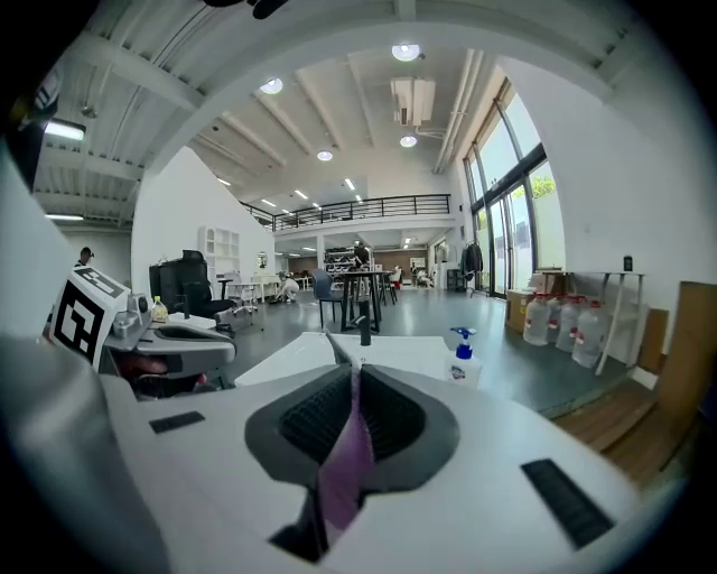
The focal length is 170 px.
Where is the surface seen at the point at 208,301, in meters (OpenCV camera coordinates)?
(-2.077, 0.225, 1.867)

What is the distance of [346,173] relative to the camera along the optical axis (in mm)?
6354

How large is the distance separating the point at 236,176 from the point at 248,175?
0.55 meters

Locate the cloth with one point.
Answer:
(344, 462)

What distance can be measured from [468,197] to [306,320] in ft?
18.20

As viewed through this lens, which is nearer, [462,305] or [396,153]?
[462,305]

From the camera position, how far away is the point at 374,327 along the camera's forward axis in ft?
6.64

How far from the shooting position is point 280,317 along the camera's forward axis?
2.81 metres

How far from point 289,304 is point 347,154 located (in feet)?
20.90

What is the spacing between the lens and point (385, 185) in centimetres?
601.3

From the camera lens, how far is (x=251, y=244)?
430.8cm

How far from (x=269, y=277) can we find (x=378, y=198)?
4760 mm

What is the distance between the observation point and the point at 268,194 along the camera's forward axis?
6.98 m

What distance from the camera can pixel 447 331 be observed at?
195.1 centimetres

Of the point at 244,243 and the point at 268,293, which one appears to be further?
the point at 268,293

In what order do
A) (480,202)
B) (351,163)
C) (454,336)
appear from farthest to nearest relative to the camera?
(351,163), (480,202), (454,336)

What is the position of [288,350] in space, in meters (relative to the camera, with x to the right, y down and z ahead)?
(-0.269, 0.247, 0.586)

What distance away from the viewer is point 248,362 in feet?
4.26
